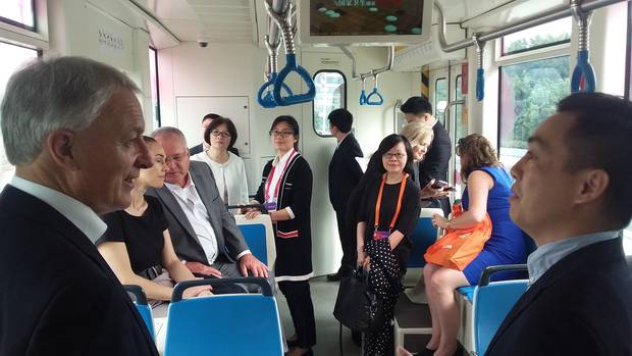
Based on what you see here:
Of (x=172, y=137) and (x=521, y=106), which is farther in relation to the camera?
(x=521, y=106)

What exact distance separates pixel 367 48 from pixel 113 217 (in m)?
3.92

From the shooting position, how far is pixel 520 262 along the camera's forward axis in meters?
2.88

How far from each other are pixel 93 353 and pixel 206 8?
10.4ft

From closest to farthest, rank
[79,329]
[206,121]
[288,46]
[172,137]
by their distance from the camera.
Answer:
[79,329], [288,46], [172,137], [206,121]

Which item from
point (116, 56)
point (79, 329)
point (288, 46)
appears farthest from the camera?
point (116, 56)

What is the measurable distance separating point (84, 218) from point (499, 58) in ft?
12.5

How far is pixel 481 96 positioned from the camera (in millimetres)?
2051

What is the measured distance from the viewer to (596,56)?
8.40 feet

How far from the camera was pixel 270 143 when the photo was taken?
484 centimetres

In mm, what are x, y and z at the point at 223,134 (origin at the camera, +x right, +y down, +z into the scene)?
(-803, -382, 4125)

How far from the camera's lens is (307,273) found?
11.6ft

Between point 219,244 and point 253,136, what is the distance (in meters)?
2.50

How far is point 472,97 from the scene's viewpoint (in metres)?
4.03

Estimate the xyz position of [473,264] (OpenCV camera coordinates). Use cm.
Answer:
(96, 53, 289)

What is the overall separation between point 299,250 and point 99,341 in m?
2.82

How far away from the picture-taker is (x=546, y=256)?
1.04 meters

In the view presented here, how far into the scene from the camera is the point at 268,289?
192cm

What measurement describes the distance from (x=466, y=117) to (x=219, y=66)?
2556mm

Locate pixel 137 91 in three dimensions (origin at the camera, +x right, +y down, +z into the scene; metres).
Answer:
(-0.36, -0.17, 0.94)

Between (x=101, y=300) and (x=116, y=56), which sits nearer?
(x=101, y=300)

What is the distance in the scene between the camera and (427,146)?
3908 mm
